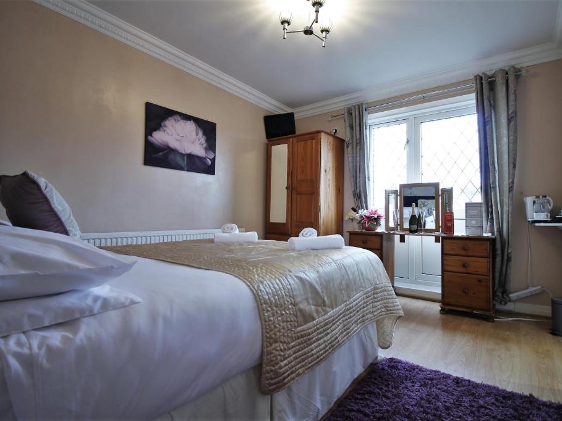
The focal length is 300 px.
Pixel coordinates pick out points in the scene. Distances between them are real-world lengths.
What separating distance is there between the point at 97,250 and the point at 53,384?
0.92 ft

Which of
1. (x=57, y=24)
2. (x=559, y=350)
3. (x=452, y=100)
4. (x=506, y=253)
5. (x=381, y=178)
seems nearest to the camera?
(x=559, y=350)

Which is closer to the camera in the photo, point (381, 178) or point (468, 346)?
point (468, 346)

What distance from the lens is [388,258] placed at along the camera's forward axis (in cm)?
345

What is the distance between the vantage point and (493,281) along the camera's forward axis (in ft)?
9.24

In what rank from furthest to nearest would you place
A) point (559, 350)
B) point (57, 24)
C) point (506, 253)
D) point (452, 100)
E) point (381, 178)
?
point (381, 178) → point (452, 100) → point (506, 253) → point (57, 24) → point (559, 350)

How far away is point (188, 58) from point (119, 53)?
0.71 metres

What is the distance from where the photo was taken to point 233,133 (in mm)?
3878

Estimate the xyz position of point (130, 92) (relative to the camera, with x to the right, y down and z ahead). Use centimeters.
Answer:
(-142, -112, 286)

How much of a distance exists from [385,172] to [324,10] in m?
2.19

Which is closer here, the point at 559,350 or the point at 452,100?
the point at 559,350

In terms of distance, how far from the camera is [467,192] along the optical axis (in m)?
3.37

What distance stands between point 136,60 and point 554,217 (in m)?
4.03

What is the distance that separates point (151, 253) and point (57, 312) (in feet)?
3.30

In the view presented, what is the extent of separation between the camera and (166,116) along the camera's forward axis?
10.2 ft

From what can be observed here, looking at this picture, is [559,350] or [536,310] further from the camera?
[536,310]

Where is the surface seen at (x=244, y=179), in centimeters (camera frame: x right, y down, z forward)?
(-49, -42, 404)

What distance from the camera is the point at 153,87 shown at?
303 cm

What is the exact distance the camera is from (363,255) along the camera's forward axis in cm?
174

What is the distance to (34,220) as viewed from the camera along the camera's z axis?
3.80 feet

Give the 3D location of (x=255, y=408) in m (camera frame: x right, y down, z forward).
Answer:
(-0.08, 0.65, 0.97)

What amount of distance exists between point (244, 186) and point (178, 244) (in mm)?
2087

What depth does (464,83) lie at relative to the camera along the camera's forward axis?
3.29 metres
